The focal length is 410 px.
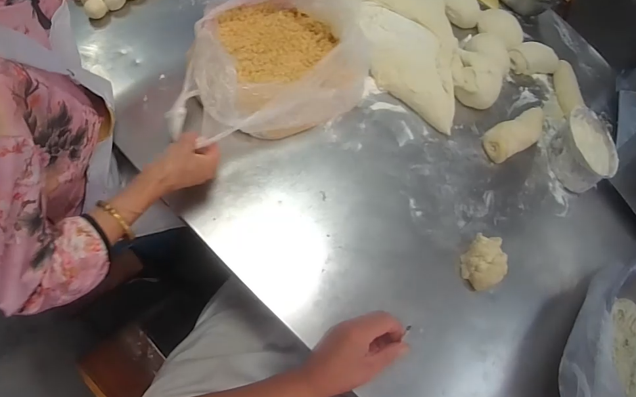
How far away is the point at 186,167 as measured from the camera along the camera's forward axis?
460 millimetres

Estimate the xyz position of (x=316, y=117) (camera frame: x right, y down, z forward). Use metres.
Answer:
(-0.001, -0.121, 0.603)

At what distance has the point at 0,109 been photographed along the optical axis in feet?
0.775

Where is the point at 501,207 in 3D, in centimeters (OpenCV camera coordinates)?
(33.4, 2.3, 67.4)

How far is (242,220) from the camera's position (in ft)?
1.803

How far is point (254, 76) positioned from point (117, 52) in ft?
0.883

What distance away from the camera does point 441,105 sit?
0.681m

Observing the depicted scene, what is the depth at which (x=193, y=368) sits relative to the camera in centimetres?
54.0

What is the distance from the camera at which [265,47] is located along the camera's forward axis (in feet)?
2.112

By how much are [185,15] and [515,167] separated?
0.696 m

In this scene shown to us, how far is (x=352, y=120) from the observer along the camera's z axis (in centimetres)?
66.4

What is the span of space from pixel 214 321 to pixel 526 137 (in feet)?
2.147

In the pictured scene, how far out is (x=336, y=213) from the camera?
58.8cm

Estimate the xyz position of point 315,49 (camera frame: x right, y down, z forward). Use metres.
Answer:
(0.004, -0.255, 0.670)

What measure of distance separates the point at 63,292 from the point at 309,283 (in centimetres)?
30.8

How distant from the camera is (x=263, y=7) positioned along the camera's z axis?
0.695 meters

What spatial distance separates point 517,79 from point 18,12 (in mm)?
937
